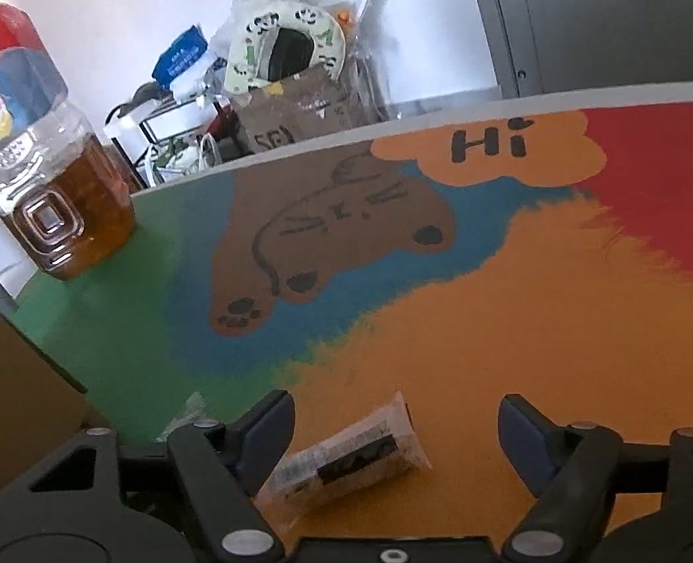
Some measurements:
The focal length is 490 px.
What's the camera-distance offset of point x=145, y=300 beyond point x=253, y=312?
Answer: Approximately 5.5 centimetres.
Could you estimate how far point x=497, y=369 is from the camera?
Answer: Approximately 19.2 centimetres.
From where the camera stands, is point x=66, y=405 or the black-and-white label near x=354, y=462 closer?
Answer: The black-and-white label near x=354, y=462.
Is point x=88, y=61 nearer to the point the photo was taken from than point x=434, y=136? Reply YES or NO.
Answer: NO.
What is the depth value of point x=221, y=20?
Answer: Approximately 173.5 centimetres.
